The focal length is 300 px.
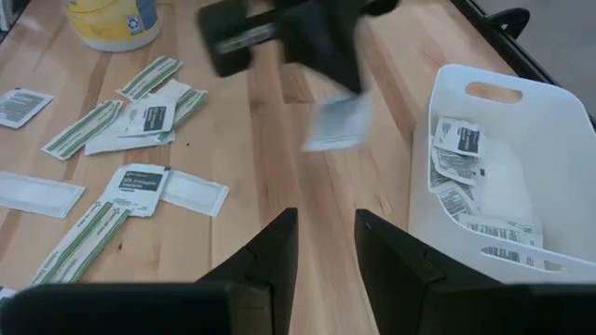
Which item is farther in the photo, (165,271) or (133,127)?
(133,127)

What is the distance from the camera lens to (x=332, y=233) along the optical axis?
278 mm

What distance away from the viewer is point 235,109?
14.18 inches

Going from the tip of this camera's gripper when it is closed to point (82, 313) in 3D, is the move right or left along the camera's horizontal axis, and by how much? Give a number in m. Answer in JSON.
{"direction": "left", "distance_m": 0.036}

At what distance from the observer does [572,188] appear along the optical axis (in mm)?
272

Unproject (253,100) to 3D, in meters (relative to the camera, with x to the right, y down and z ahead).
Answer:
(-0.059, -0.083, 0.373)

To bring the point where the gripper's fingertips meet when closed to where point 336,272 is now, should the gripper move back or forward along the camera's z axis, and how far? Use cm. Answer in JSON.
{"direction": "forward", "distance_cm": 14.8}

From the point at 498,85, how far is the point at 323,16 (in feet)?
0.714

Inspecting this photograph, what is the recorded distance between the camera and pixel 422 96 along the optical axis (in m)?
0.402

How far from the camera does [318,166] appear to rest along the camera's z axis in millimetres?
321

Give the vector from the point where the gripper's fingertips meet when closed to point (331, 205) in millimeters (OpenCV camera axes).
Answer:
(18, 19, 186)

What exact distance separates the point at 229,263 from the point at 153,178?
10.35 inches

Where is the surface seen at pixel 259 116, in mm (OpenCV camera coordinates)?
(-50, -59, 356)

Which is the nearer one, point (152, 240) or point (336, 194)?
point (152, 240)

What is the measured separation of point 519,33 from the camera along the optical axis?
51.0cm

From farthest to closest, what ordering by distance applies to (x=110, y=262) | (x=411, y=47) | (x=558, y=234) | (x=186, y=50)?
(x=411, y=47), (x=186, y=50), (x=558, y=234), (x=110, y=262)

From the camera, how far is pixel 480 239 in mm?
207

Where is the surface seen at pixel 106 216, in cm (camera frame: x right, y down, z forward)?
(-17.5, 4.4, 26.8)

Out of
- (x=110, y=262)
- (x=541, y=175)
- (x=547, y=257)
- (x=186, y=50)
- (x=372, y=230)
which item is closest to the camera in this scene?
(x=372, y=230)

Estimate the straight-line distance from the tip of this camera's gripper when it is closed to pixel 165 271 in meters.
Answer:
0.195

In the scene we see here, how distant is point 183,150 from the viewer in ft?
1.045

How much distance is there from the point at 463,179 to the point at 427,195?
10.1cm

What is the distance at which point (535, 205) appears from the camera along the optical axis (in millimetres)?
303

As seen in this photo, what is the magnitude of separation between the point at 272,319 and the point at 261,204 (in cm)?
23.2

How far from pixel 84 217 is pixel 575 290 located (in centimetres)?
32.3

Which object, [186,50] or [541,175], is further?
[186,50]
